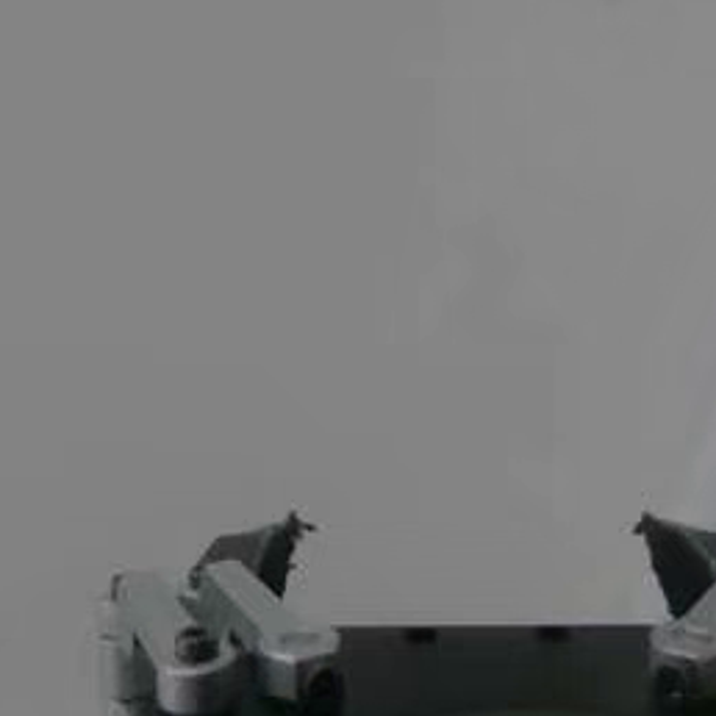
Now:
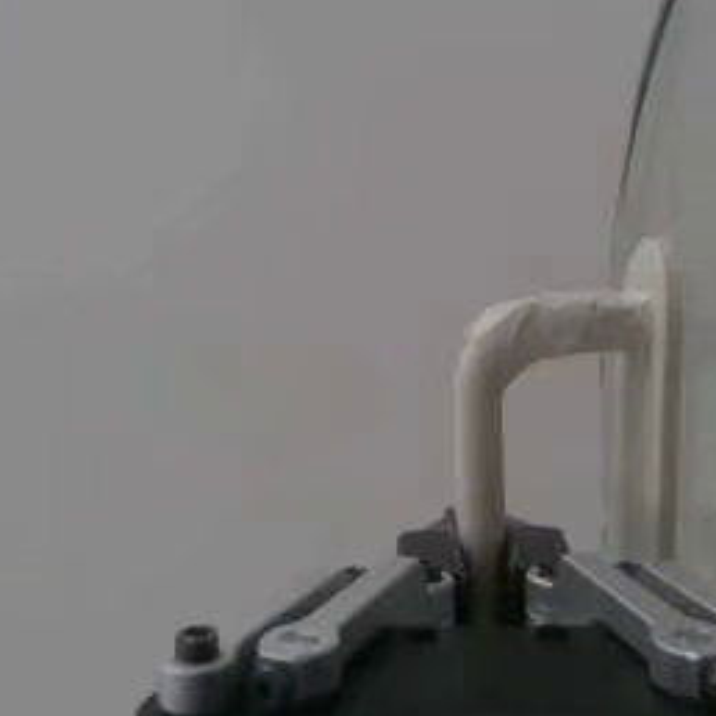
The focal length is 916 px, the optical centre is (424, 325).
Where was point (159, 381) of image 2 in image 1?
out of view
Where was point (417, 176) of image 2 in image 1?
out of view
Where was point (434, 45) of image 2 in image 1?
out of view
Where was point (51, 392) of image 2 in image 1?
out of view
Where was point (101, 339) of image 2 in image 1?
out of view
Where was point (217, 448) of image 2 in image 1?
out of view
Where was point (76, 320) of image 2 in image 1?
out of view
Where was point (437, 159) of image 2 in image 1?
out of view
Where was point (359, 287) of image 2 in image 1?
out of view
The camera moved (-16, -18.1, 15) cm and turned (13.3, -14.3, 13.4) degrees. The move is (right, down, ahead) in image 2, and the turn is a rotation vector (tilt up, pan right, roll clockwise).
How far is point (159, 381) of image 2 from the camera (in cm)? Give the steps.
Match in image 1: out of view, so can't triangulate
Depth by eye: about 56.6 cm
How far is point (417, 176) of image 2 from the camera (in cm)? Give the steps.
Match in image 1: out of view, so can't triangulate
Depth by eye: about 53.6 cm
